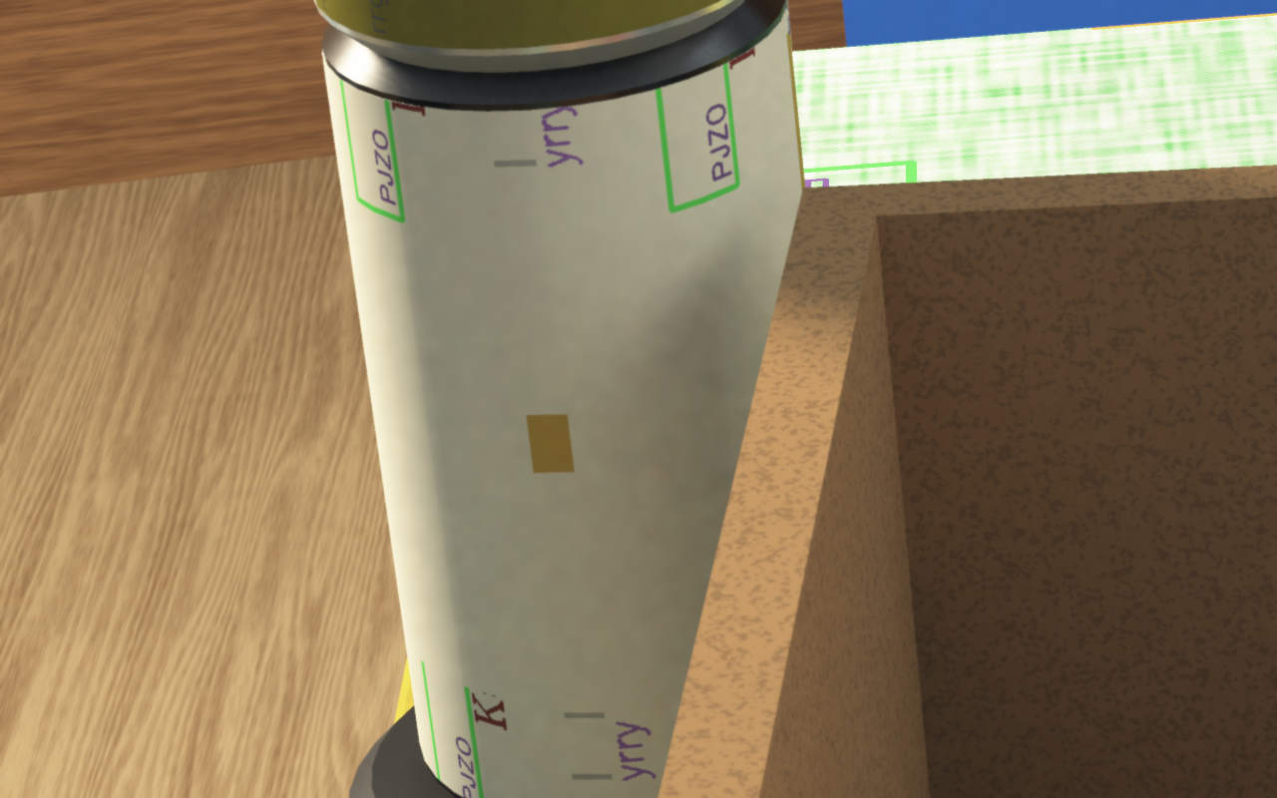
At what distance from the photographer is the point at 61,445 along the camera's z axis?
9.352ft

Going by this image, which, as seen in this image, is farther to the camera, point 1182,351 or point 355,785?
point 355,785

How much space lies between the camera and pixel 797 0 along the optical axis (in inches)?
125.40

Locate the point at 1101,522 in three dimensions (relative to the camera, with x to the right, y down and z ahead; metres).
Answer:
(0.064, 0.017, 0.691)

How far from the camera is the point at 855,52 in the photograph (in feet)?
3.926

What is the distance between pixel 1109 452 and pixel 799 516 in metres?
0.101

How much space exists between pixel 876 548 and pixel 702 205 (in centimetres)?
6.0

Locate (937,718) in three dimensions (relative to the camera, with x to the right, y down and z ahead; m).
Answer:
(0.042, 0.045, 0.708)

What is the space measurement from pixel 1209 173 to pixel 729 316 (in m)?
0.071

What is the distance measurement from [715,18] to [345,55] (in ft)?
0.174

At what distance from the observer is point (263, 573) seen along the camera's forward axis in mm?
2677

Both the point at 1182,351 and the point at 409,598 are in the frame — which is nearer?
the point at 1182,351

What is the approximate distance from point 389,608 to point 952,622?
193.1cm

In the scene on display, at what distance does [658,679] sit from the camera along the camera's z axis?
71.5 cm

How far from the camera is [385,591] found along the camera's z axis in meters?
2.642

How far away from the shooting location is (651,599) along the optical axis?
70.9cm

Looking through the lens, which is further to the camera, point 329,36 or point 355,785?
point 355,785

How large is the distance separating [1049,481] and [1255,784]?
0.055 m

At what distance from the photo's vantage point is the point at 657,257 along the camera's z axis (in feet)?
2.260

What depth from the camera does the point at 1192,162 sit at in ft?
3.657

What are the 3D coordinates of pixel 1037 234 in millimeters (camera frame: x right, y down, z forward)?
(54, -22, 674)
